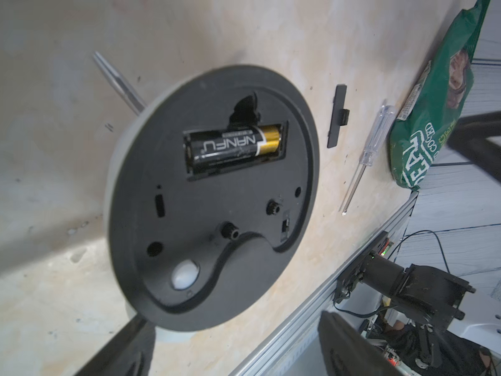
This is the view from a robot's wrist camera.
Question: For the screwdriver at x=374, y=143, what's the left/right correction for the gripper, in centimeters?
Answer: 18.7 centimeters to the right.

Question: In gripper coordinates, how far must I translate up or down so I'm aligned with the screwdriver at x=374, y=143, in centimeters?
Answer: 2.4 centimeters up.

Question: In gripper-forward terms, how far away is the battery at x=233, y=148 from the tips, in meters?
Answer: 0.019 meters.

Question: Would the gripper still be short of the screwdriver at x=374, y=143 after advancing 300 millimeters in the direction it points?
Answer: No.

